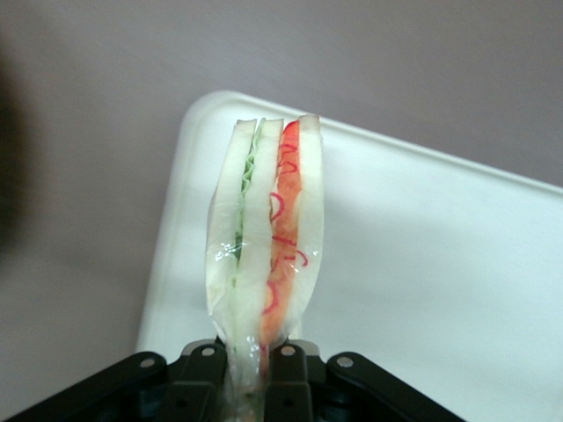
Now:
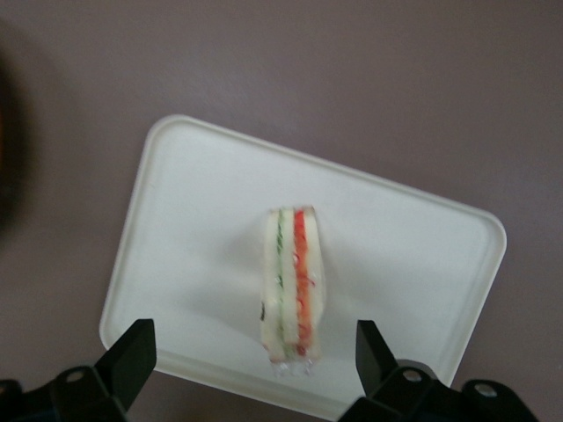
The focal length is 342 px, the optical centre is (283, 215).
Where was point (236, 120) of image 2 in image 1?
[305, 99]
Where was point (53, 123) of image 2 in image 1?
[57, 110]
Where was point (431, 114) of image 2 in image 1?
out of view
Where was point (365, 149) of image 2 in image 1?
[479, 134]
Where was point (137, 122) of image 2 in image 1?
[170, 105]
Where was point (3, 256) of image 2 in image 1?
[8, 284]
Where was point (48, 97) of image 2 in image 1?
[48, 74]
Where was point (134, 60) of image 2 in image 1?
[162, 17]
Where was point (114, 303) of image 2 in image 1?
[152, 338]
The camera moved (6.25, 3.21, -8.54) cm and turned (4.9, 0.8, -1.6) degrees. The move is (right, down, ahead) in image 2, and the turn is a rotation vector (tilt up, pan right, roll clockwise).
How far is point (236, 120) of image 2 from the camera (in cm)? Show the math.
Same point in image 1: (305, 99)
Lens distortion: small
With the camera's turn undone = (305, 99) rotated by (-4.9, -0.8, 1.6) degrees = (302, 131)
Shift in x = 302 - 236 = 66 px
Pixels from centre = 302 - 283 = 19 px
Depth = (focal length * move right - pixels from centre * move ahead) / shift = (342 * 6.25 - 19 * (-8.54)) / 66 = (2137.5 - (-162.26)) / 66 = 2299.76 / 66 = 34.8 cm
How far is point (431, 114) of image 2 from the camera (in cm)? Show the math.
Same point in image 1: out of view, so can't triangulate
Depth by eye ~ 34.2 cm
